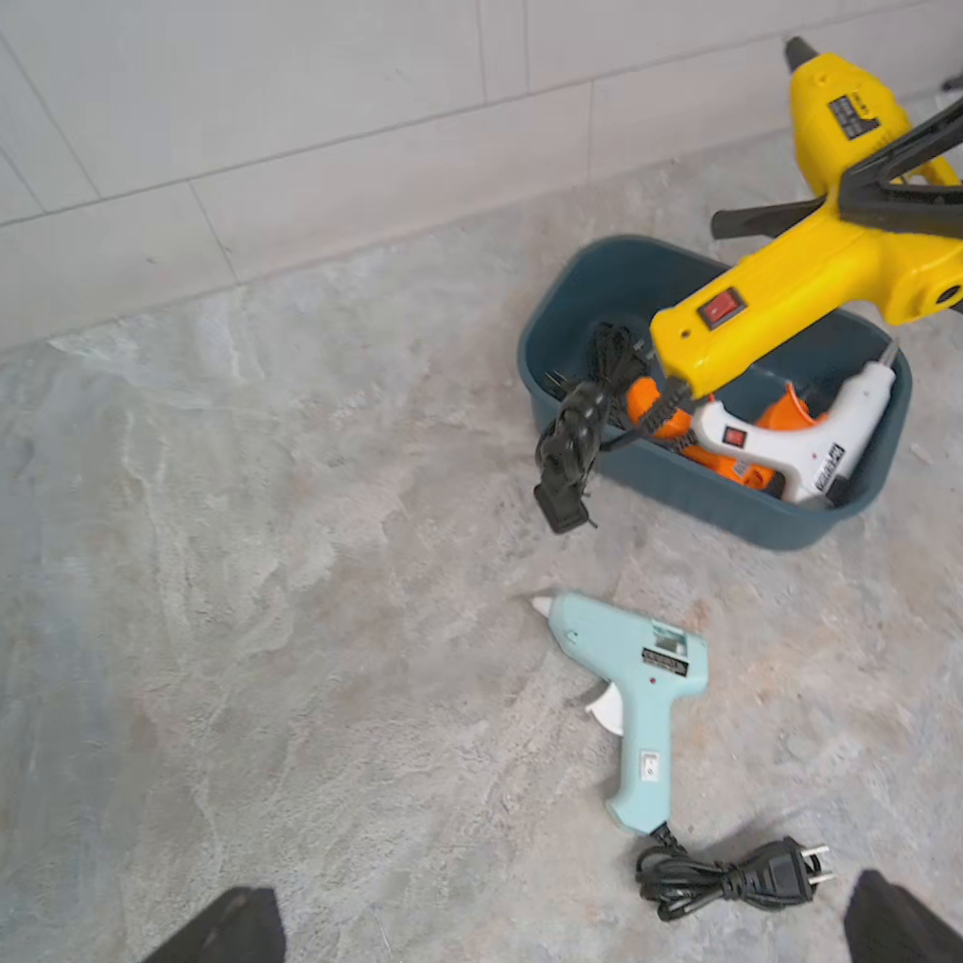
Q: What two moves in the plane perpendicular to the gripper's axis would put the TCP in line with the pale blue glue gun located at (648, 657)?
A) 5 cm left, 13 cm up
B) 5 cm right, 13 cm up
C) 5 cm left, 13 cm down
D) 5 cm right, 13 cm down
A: D) 5 cm right, 13 cm down
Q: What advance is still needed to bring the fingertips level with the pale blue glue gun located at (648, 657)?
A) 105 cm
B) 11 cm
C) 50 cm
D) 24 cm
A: D) 24 cm
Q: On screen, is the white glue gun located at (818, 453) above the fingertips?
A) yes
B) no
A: A) yes
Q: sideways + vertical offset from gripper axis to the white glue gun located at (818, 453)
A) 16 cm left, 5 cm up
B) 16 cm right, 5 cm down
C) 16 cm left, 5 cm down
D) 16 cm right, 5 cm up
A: B) 16 cm right, 5 cm down
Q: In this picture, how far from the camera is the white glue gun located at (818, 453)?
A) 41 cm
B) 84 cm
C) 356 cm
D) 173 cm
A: A) 41 cm
